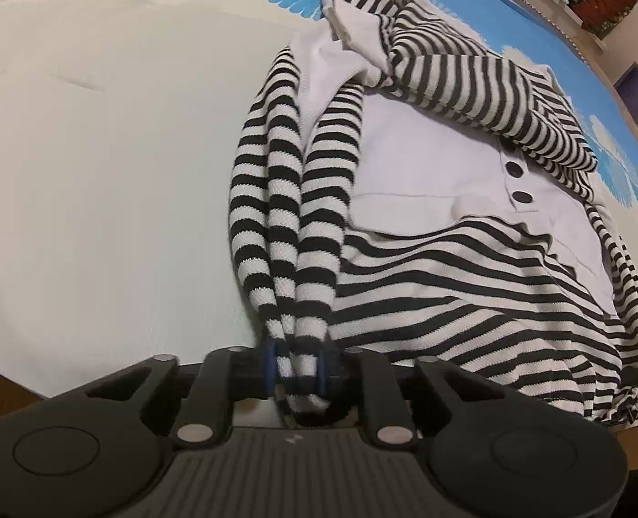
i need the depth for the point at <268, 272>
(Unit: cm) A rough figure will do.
17 centimeters
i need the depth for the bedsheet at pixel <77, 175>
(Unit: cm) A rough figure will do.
17 centimeters
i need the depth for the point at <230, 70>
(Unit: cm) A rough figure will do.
24 centimeters
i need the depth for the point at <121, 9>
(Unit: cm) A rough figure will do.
23 centimeters
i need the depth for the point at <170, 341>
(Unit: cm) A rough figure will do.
16 centimeters
